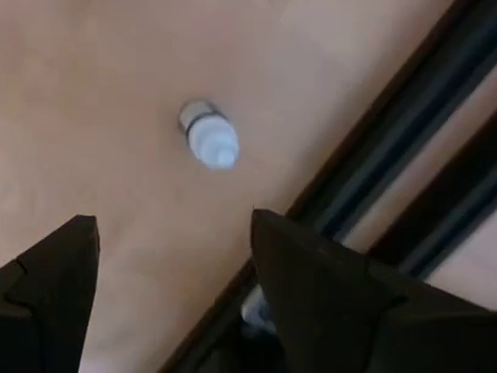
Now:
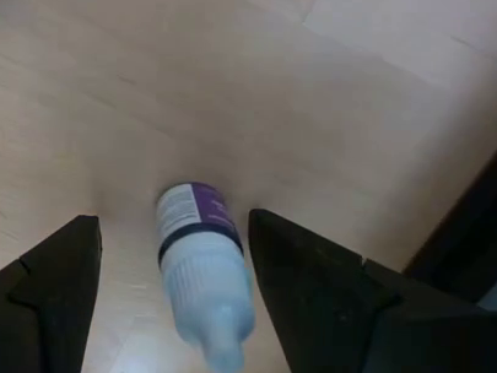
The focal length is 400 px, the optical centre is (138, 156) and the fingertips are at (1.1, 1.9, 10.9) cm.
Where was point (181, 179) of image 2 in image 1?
[198, 96]
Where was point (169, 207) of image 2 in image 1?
[193, 106]
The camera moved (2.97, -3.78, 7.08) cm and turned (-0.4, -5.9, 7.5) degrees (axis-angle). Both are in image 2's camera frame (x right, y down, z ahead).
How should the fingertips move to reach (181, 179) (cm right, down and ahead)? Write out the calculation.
Same point in image 1: (198, 96)
Lens distortion: small
With the camera's turn undone = (198, 96) rotated by (0.4, 5.9, -7.5) degrees = (232, 82)
Disparity in y = 82 - 179 = -97 px
Pixels from centre = 82 - 156 = -74 px
Depth = (focal length * move down - pixels from centre * move ahead) / disparity = (400 * (-3.78) - (-74) * 7.08) / (-97) = (-1512 - (-523.92)) / (-97) = -988.08 / (-97) = 10.2 cm
Right of the camera = (x - centre x) * depth / focal length = (181 - 138) * 10.2 / 400 = 1.1 cm
Down from the camera = (y - centre y) * depth / focal length = (179 - 156) * 10.2 / 400 = 0.6 cm
From the fingertips = (right, down, depth) - fingertips = (1.1, 0.6, 10.2) - (1.1, 1.9, 10.9) = (0.0, -1.3, -0.7) cm
Between the fingers? maybe
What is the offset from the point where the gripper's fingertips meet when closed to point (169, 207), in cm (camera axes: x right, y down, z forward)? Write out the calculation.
Same point in image 1: (193, 106)
Lens distortion: small
With the camera's turn undone = (193, 106) rotated by (0.4, 5.9, -7.5) degrees = (228, 93)
Disparity in y = 93 - 207 = -114 px
Pixels from centre = 93 - 156 = -63 px
Depth = (focal length * move down - pixels from centre * move ahead) / disparity = (400 * (-3.78) - (-63) * 7.08) / (-114) = (-1512 - (-446.04)) / (-114) = -1065.96 / (-114) = 9.4 cm
Right of the camera = (x - centre x) * depth / focal length = (169 - 138) * 9.4 / 400 = 0.7 cm
Down from the camera = (y - centre y) * depth / focal length = (207 - 156) * 9.4 / 400 = 1.2 cm
From the fingertips = (right, down, depth) - fingertips = (0.7, 1.2, 9.4) - (1.1, 1.9, 10.9) = (-0.4, -0.7, -1.5) cm
Between the fingers? maybe
